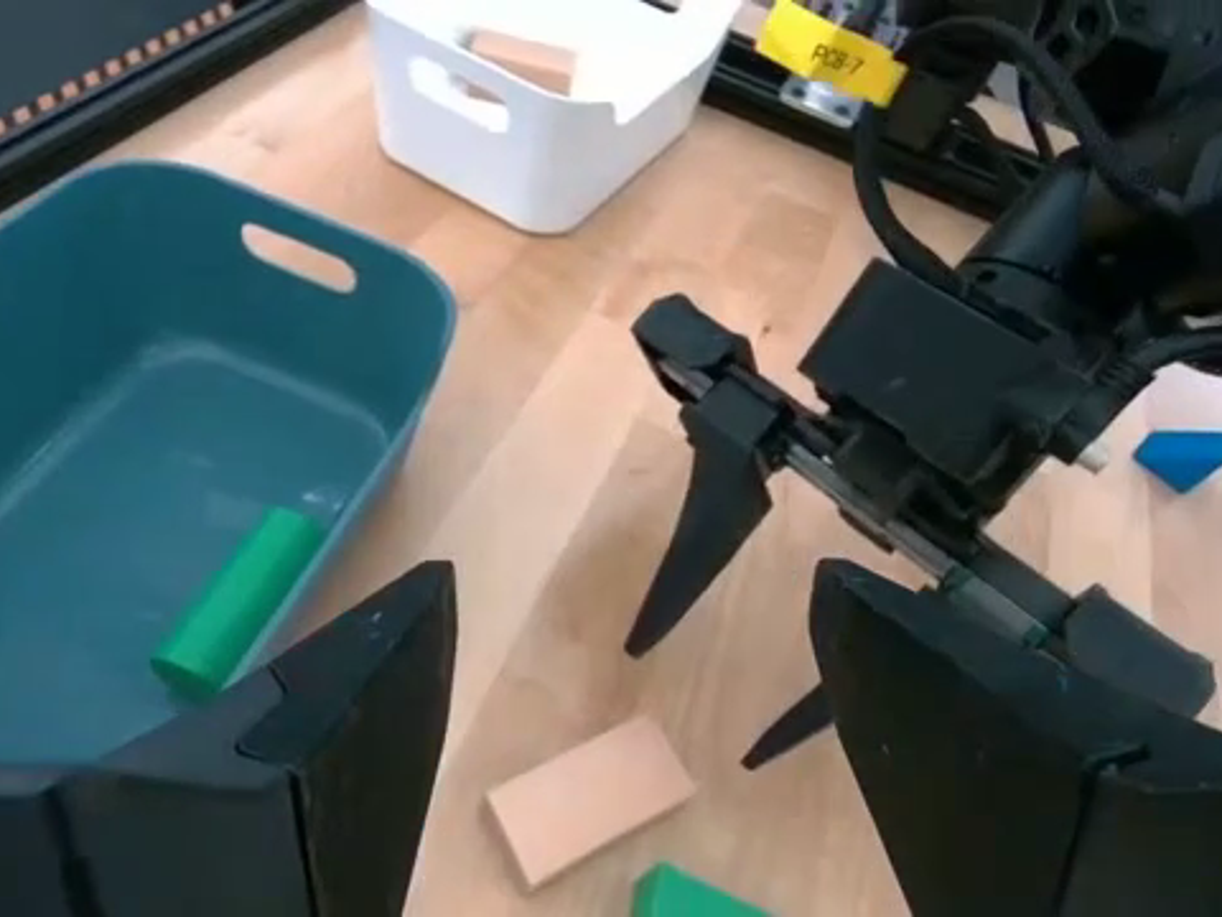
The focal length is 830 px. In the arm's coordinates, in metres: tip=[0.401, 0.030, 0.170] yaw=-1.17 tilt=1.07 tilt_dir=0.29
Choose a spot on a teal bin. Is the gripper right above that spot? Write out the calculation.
Teal bin: at (115, 485)
Spot straight below the gripper: (469, 912)
Offset right in the picture ≈ -0.138 m
Offset up in the picture ≈ 0.130 m
Picture right, in the arm's axes = (cos(yaw), sin(yaw)) = (cos(-1.17), sin(-1.17)) = (0.390, -0.921)
Picture up, in the arm's axes = (-sin(yaw), cos(yaw)) = (0.921, 0.390)
Move = offset right × picture right + offset up × picture up = -0.138 × (0.390, -0.921) + 0.130 × (0.921, 0.390) = (0.066, 0.178) m
Goal = tip + move = (0.401, 0.030) + (0.066, 0.178) = (0.467, 0.208) m
Length of the move = √(0.066² + 0.178²) = 0.190 m
Lined up (within 0.02 m)? 0.190 ≥ 0.02, so no
